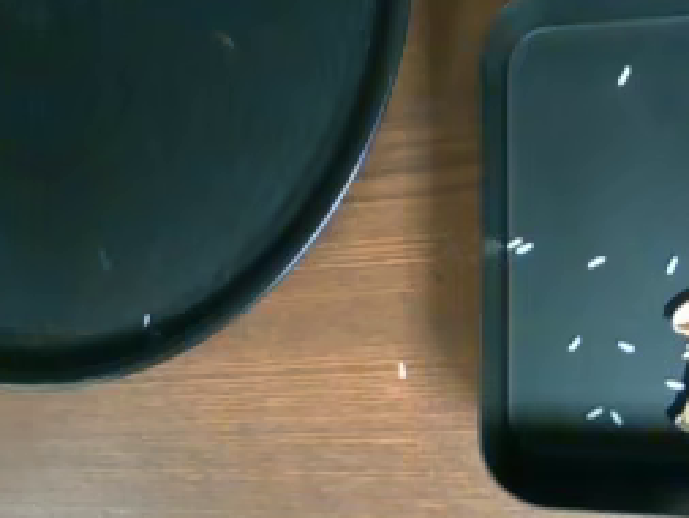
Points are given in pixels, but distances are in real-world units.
Distance (the point at (186, 47), the point at (393, 77)) ... 9 centimetres
the point at (535, 1) z-depth ... 35 centimetres
range to the point at (159, 494) ... 41 centimetres
measured depth of the point at (186, 47) ... 38 centimetres
the point at (423, 178) camera distance ... 37 centimetres
the point at (426, 391) distance from lens ... 38 centimetres
depth reading for the point at (393, 77) ... 36 centimetres
